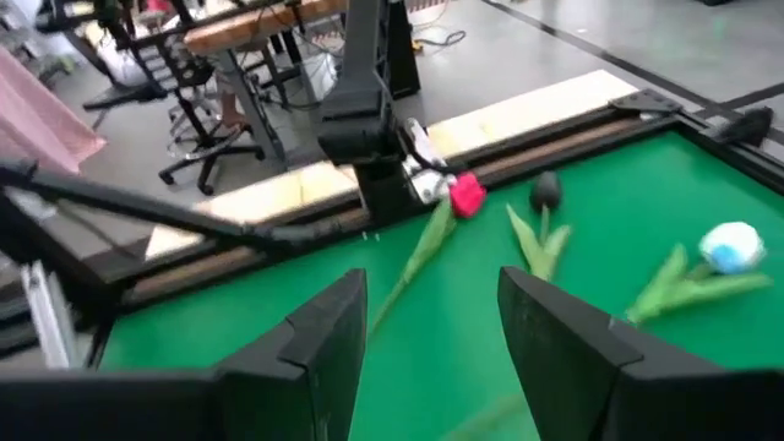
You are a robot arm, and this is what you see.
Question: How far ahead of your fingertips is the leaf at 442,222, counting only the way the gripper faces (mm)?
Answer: 309

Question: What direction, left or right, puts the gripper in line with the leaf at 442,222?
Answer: right

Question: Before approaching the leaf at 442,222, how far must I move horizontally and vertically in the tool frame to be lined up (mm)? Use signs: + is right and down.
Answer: 46, 102

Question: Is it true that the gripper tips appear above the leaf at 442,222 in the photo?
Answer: no

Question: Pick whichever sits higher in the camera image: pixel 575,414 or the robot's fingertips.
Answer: the robot's fingertips

